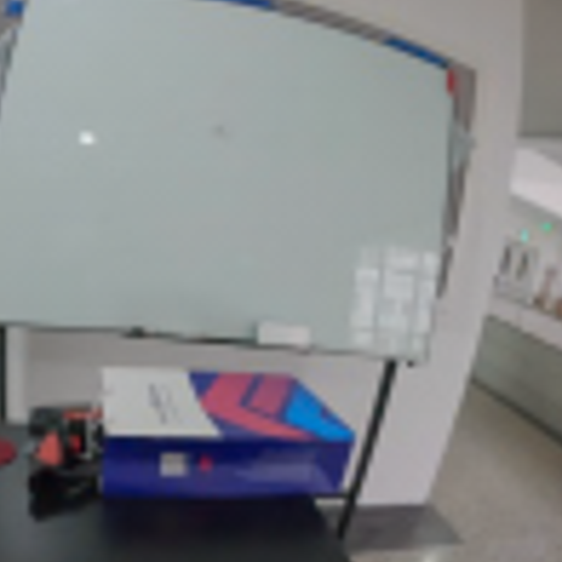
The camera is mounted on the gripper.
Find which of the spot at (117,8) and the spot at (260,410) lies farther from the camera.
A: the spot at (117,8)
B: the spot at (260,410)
A: the spot at (117,8)
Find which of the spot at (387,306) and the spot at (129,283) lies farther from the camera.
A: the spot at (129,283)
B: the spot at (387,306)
B: the spot at (387,306)
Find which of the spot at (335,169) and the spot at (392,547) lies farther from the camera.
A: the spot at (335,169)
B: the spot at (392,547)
B: the spot at (392,547)
